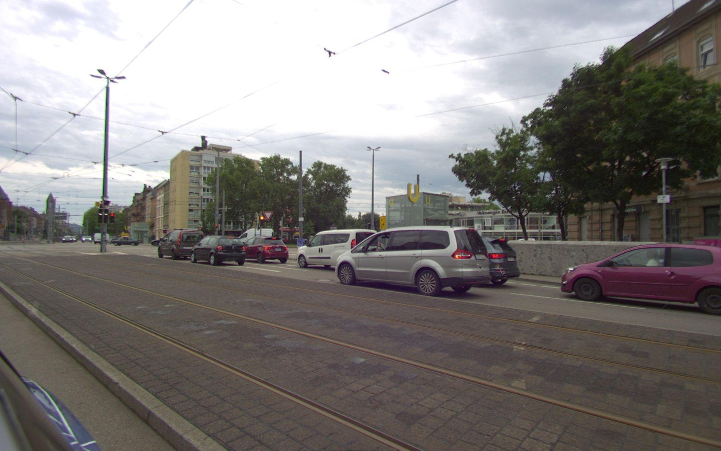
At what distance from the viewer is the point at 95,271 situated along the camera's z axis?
14.5 meters

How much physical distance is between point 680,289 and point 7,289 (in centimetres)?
1564

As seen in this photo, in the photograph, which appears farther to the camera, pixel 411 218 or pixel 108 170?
pixel 108 170

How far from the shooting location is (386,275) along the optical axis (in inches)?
393

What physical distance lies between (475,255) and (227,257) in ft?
42.2

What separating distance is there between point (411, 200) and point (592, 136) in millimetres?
12853

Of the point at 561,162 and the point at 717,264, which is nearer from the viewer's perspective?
the point at 717,264

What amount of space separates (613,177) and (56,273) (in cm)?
2944

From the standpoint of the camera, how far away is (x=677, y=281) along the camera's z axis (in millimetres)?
8108

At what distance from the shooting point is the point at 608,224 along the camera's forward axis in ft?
106

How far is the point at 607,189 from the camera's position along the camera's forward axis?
21663 millimetres

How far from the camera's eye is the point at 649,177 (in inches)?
797

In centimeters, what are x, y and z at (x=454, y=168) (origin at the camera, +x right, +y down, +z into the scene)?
(913, -501, 3440)

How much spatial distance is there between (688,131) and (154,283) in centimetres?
2152

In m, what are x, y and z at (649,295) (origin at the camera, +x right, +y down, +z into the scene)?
(6.63, 1.57, 8.45)

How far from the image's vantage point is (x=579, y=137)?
861 inches

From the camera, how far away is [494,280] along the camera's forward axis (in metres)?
8.75

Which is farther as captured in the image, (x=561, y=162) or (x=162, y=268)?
(x=561, y=162)

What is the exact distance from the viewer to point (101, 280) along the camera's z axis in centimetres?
1162

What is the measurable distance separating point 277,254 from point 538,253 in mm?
13167

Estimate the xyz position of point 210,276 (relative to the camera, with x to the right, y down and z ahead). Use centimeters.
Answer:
(-516, 180, 1334)

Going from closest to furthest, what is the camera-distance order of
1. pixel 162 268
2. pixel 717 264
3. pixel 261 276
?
pixel 717 264 < pixel 261 276 < pixel 162 268

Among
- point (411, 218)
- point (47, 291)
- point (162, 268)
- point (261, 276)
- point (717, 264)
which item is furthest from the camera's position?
point (411, 218)
